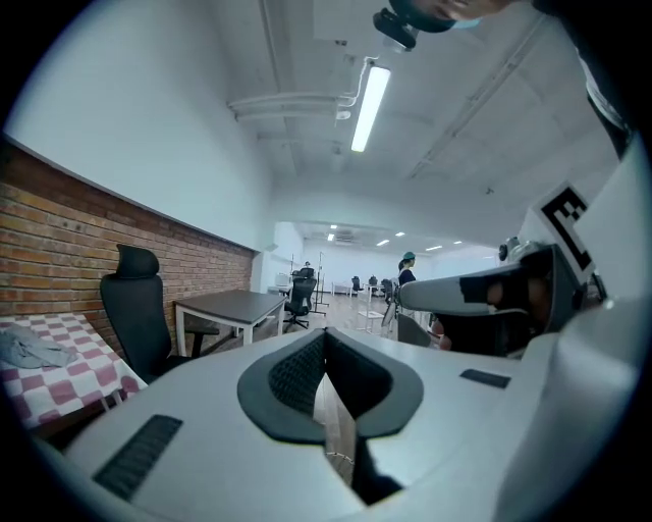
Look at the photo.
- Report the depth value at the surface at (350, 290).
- About 5.31 m
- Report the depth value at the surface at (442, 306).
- About 0.10 m
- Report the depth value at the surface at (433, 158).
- About 2.11 m
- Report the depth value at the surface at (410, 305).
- About 0.12 m
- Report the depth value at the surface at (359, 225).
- About 2.86 m
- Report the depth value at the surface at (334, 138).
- About 1.95 m
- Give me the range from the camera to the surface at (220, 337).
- About 1.71 m
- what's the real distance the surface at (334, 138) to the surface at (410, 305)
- About 2.57 m
